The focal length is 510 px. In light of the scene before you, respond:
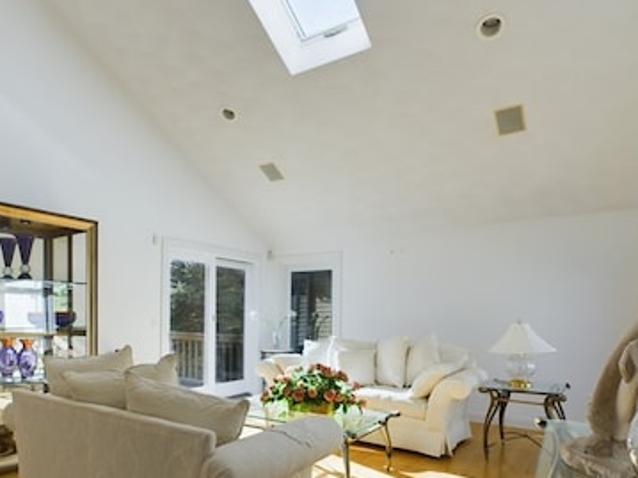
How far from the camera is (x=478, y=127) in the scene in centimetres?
439

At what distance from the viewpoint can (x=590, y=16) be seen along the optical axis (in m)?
3.45

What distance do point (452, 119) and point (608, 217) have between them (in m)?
1.96

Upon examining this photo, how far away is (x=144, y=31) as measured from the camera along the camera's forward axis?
13.4ft

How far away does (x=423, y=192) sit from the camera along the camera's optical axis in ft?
17.5

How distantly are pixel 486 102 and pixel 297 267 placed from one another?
348cm

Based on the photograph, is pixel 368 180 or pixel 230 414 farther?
pixel 368 180

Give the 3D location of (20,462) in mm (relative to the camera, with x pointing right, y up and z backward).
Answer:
(-1595, -1196, -2449)

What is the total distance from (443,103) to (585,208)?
1.95 m

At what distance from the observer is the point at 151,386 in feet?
6.97

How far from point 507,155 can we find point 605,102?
832 mm

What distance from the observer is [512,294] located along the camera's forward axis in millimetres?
5471

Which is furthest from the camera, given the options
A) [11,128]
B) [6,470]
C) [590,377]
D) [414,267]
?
[414,267]

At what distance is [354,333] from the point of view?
6.26 meters

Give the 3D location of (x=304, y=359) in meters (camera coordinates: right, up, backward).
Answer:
(-0.17, -1.24, -5.10)

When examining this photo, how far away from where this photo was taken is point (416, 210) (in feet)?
18.5

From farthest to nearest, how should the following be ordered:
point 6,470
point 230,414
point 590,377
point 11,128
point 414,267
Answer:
point 414,267 → point 590,377 → point 11,128 → point 6,470 → point 230,414

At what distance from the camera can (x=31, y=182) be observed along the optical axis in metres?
3.96

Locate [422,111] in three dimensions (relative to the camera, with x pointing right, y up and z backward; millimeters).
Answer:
(797, 1011, -4332)

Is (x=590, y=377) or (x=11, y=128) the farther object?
(x=590, y=377)

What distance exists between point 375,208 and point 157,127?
2491mm

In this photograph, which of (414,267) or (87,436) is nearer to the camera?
(87,436)

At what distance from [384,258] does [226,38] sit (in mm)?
3194
